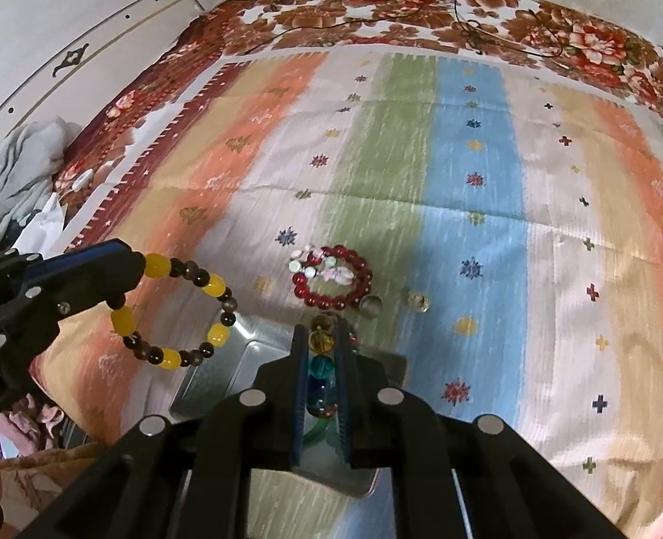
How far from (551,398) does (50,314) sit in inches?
12.55

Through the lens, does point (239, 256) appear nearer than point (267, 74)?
Yes

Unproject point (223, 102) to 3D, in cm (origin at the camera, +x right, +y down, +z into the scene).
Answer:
(-20.0, -30.8, 51.9)

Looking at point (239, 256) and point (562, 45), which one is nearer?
point (239, 256)

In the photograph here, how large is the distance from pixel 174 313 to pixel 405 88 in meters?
0.466

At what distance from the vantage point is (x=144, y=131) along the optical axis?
530 mm

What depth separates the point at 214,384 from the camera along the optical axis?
9.08 inches

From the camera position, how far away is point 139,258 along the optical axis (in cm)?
11.6

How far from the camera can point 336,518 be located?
0.621ft

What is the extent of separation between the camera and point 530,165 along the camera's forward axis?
13.08 inches

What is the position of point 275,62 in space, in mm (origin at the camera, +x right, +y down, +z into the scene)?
(-117, -439, 578)

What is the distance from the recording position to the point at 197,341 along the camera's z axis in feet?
0.924

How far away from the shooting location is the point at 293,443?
0.229 ft

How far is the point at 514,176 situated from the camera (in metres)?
0.328

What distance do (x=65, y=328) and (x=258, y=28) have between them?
86.6 centimetres

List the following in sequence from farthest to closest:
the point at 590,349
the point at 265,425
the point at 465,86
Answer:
1. the point at 465,86
2. the point at 590,349
3. the point at 265,425

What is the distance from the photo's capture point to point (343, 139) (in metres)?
0.404

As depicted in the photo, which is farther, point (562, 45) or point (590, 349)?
point (562, 45)

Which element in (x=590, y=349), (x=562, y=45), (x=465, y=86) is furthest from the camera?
(x=562, y=45)

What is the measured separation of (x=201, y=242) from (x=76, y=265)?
0.852 ft

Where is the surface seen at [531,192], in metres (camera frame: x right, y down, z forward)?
(0.230, -0.086, 0.313)

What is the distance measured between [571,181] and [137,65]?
3.716 ft

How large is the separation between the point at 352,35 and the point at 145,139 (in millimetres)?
508
